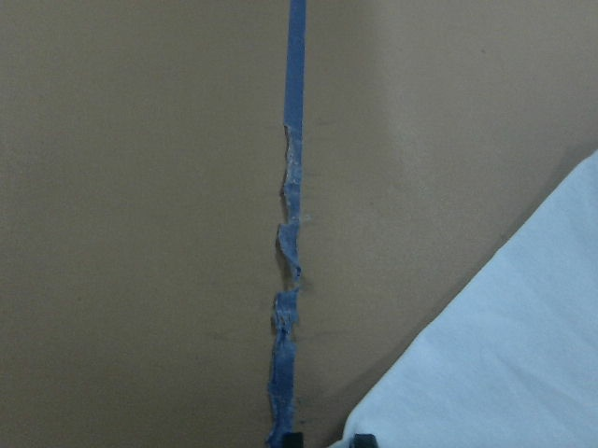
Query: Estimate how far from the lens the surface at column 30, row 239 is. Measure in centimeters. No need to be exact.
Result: About 18 centimeters
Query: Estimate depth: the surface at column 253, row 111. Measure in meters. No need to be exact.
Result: About 0.23 meters
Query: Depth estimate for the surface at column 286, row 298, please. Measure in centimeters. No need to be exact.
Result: About 18 centimeters
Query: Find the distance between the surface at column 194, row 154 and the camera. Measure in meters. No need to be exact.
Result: About 0.21 meters
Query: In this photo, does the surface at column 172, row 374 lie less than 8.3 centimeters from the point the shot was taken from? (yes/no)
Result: No
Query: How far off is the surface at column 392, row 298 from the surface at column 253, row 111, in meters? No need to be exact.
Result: About 0.12 meters
